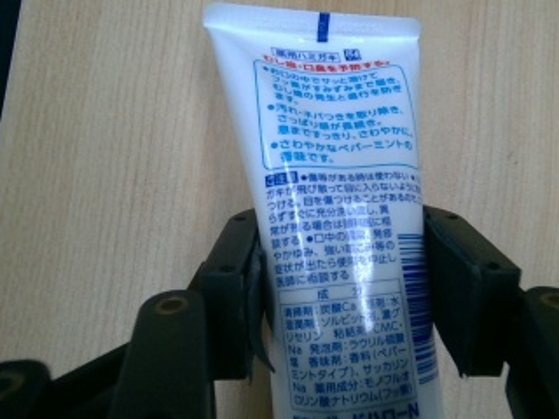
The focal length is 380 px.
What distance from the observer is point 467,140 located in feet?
0.380

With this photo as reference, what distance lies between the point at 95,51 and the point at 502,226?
0.445 ft

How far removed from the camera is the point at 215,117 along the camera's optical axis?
0.382 feet

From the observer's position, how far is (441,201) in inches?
4.50

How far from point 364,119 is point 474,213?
5.9 cm

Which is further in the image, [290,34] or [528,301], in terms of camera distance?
[290,34]

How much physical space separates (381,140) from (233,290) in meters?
0.043

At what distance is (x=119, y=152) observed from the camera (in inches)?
4.55

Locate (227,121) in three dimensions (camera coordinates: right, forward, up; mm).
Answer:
(-15, 116, 27)

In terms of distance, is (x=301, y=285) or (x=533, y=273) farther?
(x=533, y=273)

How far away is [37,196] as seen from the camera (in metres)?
0.114

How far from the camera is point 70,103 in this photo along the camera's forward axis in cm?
11.7

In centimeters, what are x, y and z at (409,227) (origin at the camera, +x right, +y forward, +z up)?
(2.7, 7.7, -0.4)

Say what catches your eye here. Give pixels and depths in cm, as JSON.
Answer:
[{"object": "white tube", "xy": [339, 227], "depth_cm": 7.5}]

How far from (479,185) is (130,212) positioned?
0.106 meters

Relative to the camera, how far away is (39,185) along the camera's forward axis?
115 millimetres

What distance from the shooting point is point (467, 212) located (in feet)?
0.374

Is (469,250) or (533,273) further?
(533,273)
